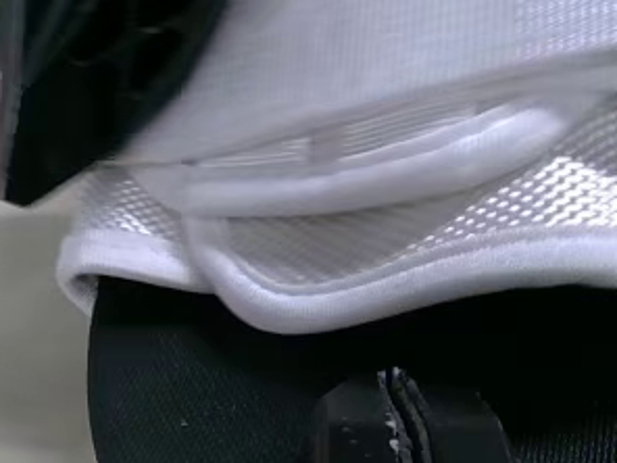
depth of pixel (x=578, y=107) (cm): 10
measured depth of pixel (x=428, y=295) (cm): 10
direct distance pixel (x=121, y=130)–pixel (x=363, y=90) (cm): 4
